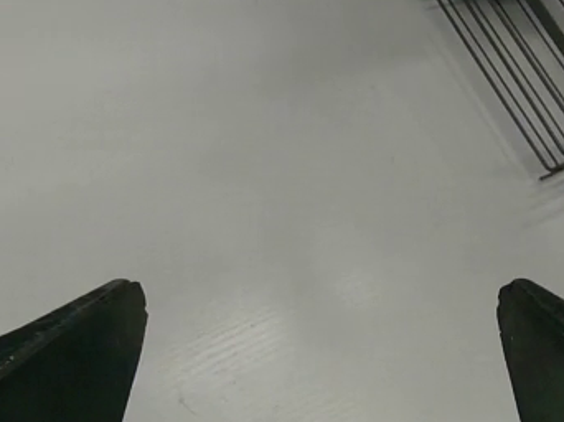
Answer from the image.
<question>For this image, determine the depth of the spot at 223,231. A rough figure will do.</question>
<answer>414 mm</answer>
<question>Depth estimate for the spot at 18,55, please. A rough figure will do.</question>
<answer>419 mm</answer>
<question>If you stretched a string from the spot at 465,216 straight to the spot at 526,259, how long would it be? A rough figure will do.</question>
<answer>61 mm</answer>
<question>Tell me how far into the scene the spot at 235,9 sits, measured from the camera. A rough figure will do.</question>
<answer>497 mm</answer>
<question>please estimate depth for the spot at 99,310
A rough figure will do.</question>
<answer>125 mm</answer>
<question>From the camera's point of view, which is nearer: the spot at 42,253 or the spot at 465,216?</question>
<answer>the spot at 42,253</answer>
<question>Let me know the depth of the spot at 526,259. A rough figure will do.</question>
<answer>492 mm</answer>
